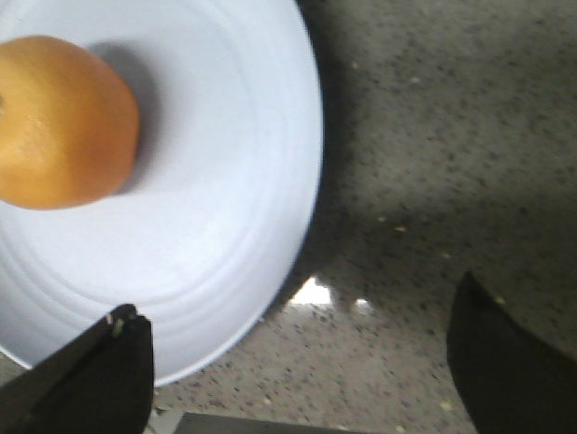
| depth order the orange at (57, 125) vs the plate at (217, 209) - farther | The plate. |
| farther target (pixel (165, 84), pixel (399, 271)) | Pixel (165, 84). |
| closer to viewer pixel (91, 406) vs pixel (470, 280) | Pixel (91, 406). |
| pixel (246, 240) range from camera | 21.1 cm. |
